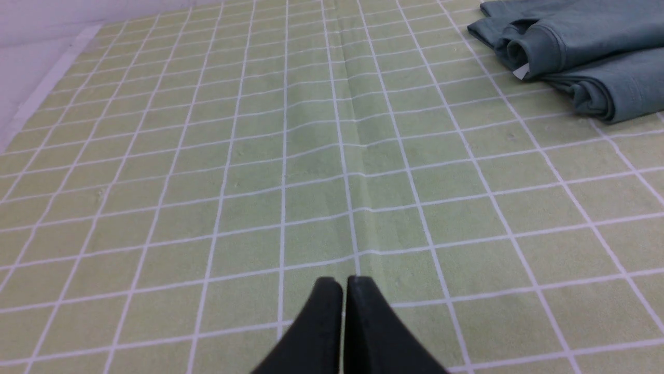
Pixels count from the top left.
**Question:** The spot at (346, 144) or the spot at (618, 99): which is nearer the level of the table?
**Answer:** spot at (346, 144)

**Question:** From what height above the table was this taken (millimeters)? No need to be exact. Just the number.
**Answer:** 221

